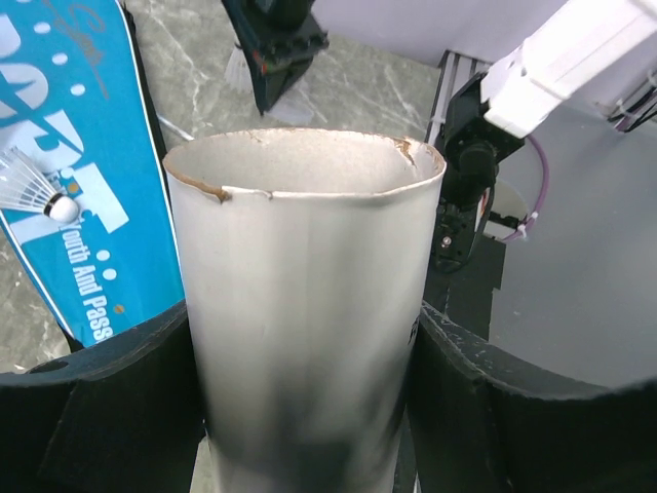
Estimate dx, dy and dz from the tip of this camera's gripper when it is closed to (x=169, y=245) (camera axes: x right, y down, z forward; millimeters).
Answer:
(-153, -21, 256)

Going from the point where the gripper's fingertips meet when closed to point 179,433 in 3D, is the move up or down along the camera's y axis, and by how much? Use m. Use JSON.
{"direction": "down", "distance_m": 0.030}

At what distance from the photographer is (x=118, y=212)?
1.376ft

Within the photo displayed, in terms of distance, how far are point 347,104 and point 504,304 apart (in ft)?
1.13

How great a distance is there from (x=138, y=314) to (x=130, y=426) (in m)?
0.33

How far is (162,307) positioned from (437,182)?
1.164 feet

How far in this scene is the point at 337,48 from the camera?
632 millimetres

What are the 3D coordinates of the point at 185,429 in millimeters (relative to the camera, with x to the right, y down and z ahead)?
(-38, 49, 107)

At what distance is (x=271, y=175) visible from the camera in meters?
0.12

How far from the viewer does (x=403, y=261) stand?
8.4 centimetres

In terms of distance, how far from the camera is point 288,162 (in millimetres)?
125

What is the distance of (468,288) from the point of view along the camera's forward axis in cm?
46.1

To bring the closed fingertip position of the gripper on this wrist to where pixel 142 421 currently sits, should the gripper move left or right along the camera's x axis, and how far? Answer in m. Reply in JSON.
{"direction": "left", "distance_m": 0.033}

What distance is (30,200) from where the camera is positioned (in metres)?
0.39

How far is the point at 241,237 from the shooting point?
0.07 m

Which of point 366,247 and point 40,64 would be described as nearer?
point 366,247

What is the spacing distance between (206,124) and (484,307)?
1.346ft

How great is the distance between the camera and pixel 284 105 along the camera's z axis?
55.9cm

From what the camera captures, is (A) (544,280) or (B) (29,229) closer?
(B) (29,229)

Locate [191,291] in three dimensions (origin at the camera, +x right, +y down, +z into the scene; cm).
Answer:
(-3.0, 0.9, 9.0)

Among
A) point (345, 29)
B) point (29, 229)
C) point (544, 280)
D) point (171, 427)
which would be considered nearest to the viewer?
point (171, 427)

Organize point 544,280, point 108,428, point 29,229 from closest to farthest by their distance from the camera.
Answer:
point 108,428 → point 29,229 → point 544,280

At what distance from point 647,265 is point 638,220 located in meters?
0.07

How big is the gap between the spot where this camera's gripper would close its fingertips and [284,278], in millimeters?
75

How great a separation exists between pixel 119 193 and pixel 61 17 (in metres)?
0.30

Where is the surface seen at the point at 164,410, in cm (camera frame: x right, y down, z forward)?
(-3.8, 3.8, 9.4)
